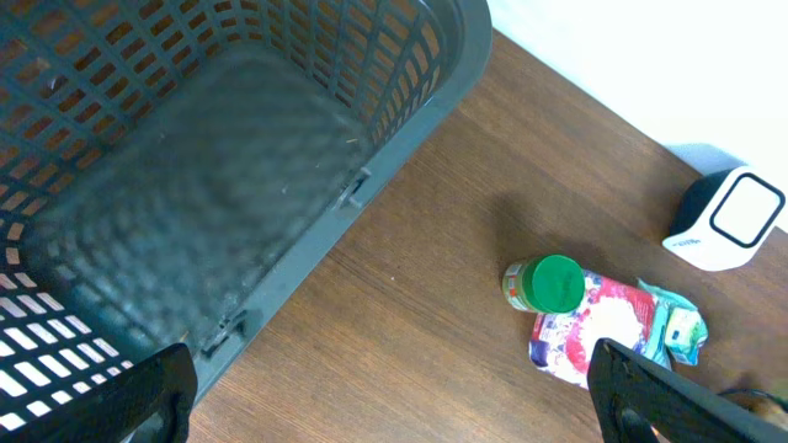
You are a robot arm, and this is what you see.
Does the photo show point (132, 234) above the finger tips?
yes
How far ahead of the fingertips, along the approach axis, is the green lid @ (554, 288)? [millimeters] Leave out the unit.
300
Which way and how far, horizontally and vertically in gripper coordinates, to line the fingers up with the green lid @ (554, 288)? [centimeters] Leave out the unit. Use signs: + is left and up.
-17.9, -19.1
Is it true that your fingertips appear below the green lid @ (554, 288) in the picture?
yes
